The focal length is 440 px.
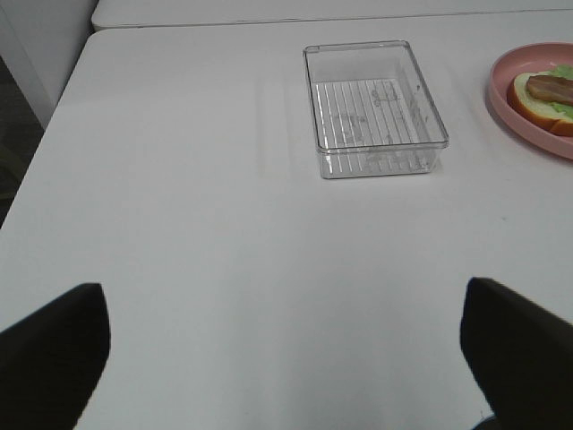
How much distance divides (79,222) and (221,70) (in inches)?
11.15

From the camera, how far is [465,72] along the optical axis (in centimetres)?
59.5

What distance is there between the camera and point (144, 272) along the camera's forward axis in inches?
15.97

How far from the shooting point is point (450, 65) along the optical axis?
1.984 ft

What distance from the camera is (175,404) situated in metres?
0.33

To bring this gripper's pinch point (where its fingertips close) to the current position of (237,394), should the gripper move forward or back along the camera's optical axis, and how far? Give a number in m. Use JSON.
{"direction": "forward", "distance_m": 0.215}

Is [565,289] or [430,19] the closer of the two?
[565,289]

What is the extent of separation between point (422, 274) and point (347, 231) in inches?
3.09

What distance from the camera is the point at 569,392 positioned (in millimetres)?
81

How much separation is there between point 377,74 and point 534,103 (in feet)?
0.62

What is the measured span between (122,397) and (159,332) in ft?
0.17

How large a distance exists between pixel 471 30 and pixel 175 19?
0.45 metres

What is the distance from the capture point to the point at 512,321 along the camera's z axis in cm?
9.8

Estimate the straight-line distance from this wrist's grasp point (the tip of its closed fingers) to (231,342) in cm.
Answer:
26.0

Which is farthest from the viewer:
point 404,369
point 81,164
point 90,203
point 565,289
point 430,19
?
point 430,19

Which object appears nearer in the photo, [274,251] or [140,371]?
[140,371]

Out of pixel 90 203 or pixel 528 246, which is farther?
pixel 90 203

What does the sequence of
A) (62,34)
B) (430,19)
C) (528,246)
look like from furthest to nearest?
(430,19) → (62,34) → (528,246)

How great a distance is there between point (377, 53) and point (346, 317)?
34.9 centimetres

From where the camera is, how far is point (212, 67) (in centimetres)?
61.2

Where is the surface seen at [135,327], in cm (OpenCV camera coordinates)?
(-12.5, 11.0, 37.2)

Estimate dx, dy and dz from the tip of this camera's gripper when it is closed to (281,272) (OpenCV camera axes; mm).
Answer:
(-3, 39, 282)

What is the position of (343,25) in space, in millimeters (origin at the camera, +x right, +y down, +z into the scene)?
(89, -258, 675)

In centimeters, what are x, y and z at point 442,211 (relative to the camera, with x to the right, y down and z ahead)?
(15.8, 1.7, 44.5)

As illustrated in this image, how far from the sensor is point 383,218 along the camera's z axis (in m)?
0.44

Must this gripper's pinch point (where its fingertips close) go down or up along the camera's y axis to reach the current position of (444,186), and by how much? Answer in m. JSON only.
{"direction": "up", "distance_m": 0.041}

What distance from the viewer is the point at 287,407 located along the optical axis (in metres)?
0.33
